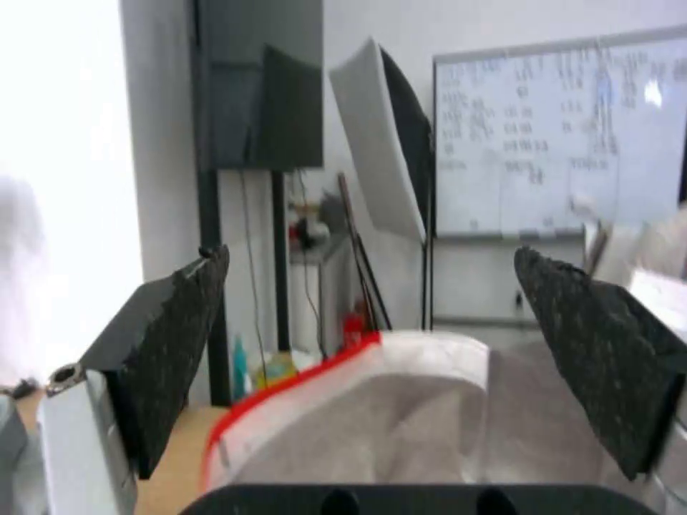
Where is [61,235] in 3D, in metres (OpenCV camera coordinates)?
(-0.664, -0.037, 0.803)

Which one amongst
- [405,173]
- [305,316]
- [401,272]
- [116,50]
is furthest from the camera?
[401,272]

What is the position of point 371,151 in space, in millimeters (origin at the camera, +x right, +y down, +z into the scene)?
(127, -383, 1692)

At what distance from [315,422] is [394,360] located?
8.1 centimetres

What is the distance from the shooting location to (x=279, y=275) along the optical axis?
142.7cm

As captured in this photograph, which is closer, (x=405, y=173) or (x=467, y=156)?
(x=405, y=173)

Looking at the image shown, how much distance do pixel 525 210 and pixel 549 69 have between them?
2.378 feet

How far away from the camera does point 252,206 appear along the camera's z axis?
118.3cm

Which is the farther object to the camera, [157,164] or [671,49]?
[671,49]

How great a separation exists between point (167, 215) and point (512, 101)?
2349 mm

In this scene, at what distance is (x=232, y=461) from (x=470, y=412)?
0.202 m

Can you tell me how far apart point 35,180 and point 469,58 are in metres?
2.419

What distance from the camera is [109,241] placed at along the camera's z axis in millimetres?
786

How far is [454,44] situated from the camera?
8.519 ft

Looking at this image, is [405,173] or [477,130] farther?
[477,130]

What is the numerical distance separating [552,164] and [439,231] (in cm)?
85.1

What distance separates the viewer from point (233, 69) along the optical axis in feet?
2.874

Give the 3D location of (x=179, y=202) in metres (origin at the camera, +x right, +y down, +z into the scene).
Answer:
(-0.430, -0.107, 0.897)

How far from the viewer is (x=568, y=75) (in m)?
2.319

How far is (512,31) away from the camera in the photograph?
251.4cm

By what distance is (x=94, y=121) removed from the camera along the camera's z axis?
0.747 metres

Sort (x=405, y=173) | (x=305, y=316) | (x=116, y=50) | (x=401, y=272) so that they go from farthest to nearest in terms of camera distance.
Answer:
(x=401, y=272), (x=305, y=316), (x=405, y=173), (x=116, y=50)

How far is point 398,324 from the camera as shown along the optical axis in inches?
114.60
